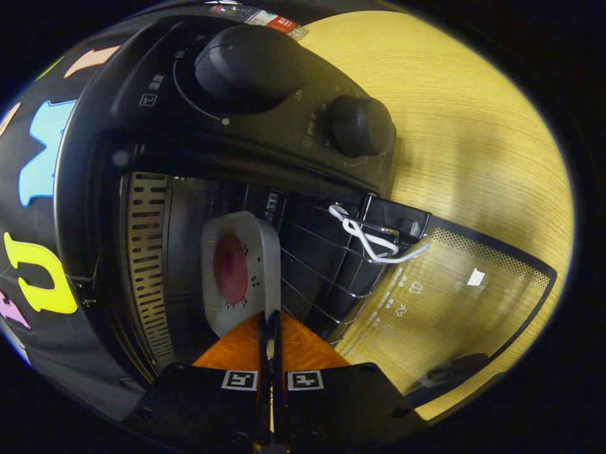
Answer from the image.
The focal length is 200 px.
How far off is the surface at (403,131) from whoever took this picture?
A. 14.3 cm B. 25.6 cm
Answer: A.
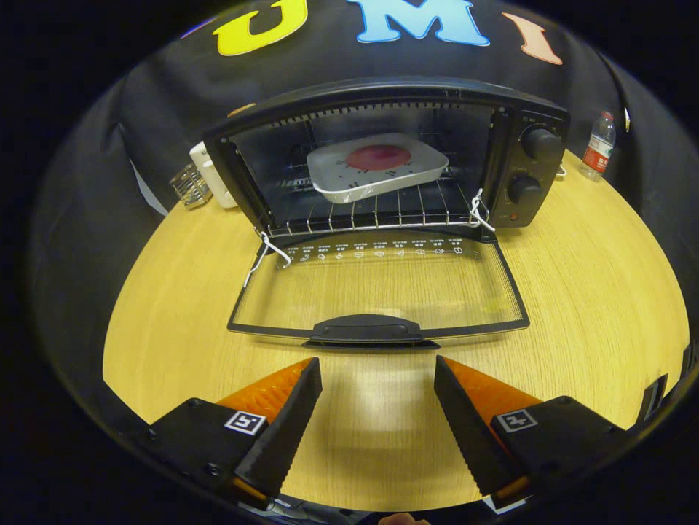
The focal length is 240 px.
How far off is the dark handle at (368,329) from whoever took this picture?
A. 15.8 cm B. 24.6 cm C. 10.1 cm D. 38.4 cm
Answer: A.
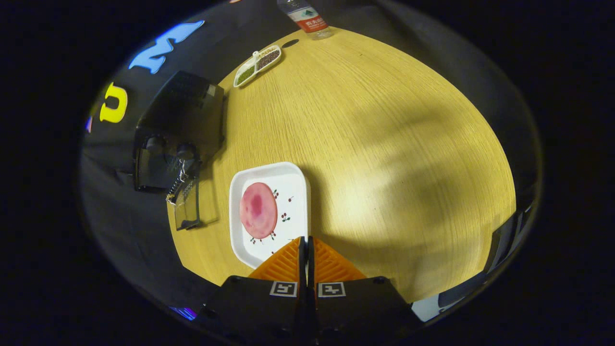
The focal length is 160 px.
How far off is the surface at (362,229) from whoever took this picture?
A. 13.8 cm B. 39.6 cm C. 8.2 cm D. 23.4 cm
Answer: A.
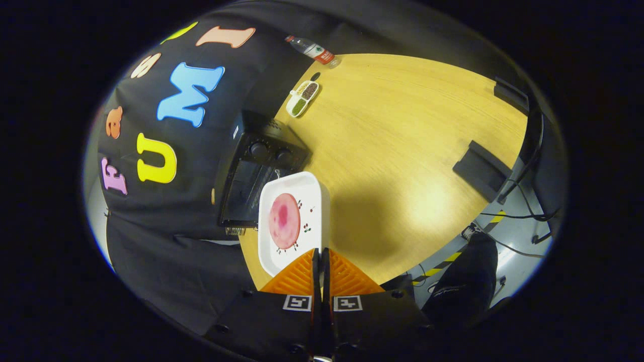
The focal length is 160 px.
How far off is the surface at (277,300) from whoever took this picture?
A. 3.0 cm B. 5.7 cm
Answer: B.
